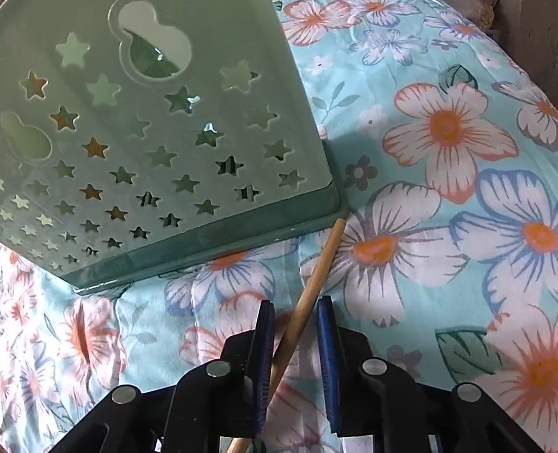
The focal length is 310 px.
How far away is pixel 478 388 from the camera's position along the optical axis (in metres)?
0.063

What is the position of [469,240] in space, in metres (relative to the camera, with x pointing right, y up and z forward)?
(0.077, -0.005, 0.109)

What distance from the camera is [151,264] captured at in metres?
0.153

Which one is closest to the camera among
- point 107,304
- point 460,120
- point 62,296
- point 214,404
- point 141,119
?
point 214,404

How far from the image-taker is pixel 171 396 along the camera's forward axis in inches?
2.71

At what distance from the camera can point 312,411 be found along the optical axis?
0.103 m

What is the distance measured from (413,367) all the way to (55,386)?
0.202 metres

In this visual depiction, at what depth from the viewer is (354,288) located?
118 mm

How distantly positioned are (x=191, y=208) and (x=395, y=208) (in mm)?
88

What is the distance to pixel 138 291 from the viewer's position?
0.150m

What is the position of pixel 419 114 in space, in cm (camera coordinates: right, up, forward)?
(7.1, 5.8, 14.1)

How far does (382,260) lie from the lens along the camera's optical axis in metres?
0.119

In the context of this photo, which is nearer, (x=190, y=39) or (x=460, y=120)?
(x=190, y=39)

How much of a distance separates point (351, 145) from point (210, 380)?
0.422 feet

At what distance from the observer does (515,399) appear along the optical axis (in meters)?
0.077

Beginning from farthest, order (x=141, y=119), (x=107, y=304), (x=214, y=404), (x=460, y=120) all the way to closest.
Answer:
(x=107, y=304) → (x=460, y=120) → (x=141, y=119) → (x=214, y=404)

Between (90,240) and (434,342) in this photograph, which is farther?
(90,240)

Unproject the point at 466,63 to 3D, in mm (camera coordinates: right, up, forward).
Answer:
(115, 103, 149)

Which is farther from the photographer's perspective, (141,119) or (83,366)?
(83,366)

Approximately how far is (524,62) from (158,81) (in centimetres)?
60.3

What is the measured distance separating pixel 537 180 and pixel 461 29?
0.480 feet

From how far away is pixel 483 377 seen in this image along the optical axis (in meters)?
0.086

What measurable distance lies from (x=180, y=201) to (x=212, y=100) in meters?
0.049
